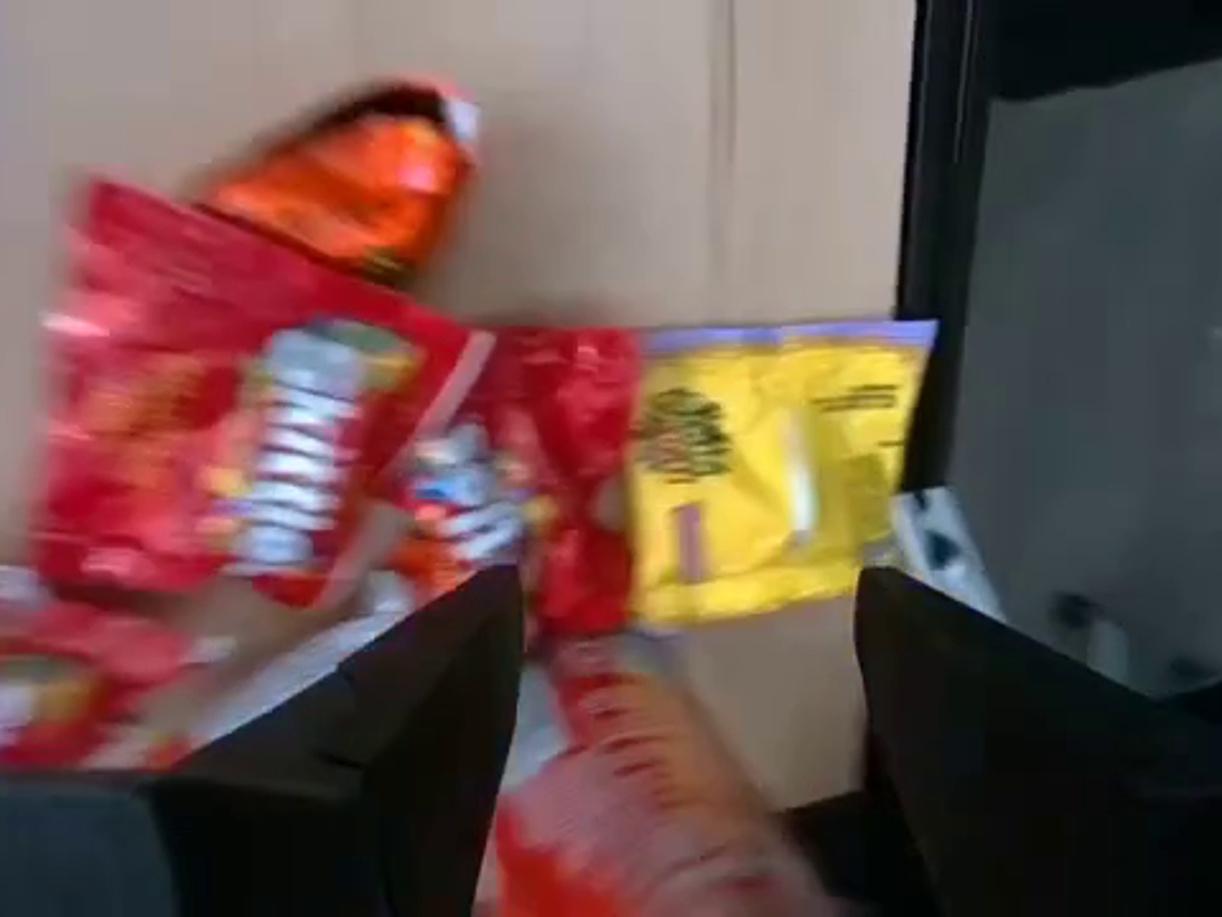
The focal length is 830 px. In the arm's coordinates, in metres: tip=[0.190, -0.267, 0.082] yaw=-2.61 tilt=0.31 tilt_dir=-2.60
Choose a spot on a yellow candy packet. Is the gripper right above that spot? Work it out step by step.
Yellow candy packet: at (775, 411)
Spot straight below the gripper: (560, 435)
Error right in the image ~ 0.059 m
Error up in the image ~ -0.003 m
Image right, in the arm's axes = (cos(yaw), sin(yaw)) = (cos(-2.61), sin(-2.61)) = (-0.862, -0.507)
Image up, in the arm's axes = (-sin(yaw), cos(yaw)) = (0.507, -0.862)
Move = error right * image right + error up * image up = 0.059 * (-0.862, -0.507) + (-0.003) * (0.507, -0.862) = (-0.052, -0.027) m
Goal = tip + move = (0.190, -0.267) + (-0.052, -0.027) = (0.138, -0.294) m
Length of the move = sqrt((-0.052)**2 + (-0.027)**2) = 0.059 m
Lined up (within 0.02 m)? 0.059 >= 0.02, so no
